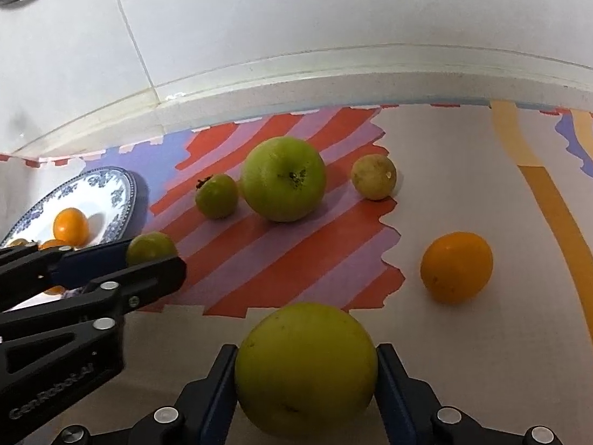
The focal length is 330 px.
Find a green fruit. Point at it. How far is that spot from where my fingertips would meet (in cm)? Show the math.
Where the fingertips would meet: pixel (309, 353), depth: about 12.9 cm
Green fruit: pixel (216, 199), depth: about 20.1 cm
Ahead = object depth - fingertip depth = 20.1 - 12.9 = 7.2 cm
Right of the fingertips: about -5.8 cm
Down from the fingertips: about -7.6 cm
Distance = sqrt(ahead^2 + right^2 + down^2) = sqrt(7.2^2 + (-5.8)^2 + (-7.6)^2) = 12.0 cm
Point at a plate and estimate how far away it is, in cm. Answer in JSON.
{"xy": [102, 193], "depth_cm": 26.0}
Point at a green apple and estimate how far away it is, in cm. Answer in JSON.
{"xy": [306, 367], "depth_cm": 9.1}
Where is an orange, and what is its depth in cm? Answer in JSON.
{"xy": [456, 269], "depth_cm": 13.2}
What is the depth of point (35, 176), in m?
0.30
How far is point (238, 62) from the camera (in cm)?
25.2
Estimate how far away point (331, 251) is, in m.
0.18
